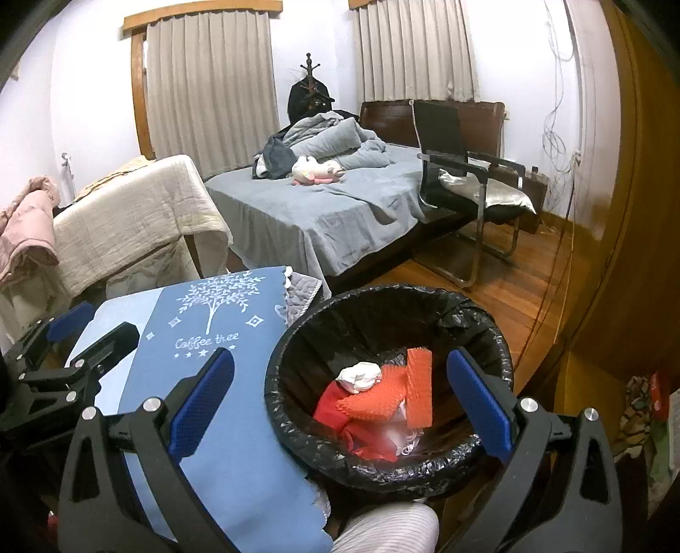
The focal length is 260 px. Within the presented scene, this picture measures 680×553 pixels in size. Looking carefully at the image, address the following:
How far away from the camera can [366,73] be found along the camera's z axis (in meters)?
2.367

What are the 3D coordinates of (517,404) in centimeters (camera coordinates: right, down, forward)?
(5.8, 4.2, 6.4)

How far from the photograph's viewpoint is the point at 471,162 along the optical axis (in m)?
1.452

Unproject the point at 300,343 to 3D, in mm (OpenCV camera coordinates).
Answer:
(-64, 101, 393)

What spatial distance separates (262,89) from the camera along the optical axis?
2276 mm

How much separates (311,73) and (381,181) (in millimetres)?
2292

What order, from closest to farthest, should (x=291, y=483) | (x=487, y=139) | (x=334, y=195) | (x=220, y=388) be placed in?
(x=220, y=388), (x=291, y=483), (x=334, y=195), (x=487, y=139)

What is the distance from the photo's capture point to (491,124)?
172.6 centimetres

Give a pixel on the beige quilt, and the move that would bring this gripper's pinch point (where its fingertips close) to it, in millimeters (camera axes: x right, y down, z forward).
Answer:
(128,221), offset (-691, -220, 489)

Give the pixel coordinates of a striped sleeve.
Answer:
(387, 528)

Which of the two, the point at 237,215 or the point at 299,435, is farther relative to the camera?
the point at 237,215

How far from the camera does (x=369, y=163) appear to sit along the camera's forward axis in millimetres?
1602

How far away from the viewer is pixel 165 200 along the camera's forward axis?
68.9 cm

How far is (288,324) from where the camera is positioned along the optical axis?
49.6 centimetres

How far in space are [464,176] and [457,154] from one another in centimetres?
16.4

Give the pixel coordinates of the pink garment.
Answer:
(26, 230)

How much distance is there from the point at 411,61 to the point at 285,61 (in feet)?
4.766

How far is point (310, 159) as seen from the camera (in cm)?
134.6

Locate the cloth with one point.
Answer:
(221,409)

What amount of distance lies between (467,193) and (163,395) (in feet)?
4.271

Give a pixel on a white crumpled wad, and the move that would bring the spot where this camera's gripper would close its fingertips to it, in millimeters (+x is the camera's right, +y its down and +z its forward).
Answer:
[359, 377], offset (29, 124, 276)

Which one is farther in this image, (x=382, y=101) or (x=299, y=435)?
(x=382, y=101)

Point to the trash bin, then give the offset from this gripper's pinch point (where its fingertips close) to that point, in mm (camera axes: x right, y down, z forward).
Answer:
(489,336), offset (213, 47, 199)
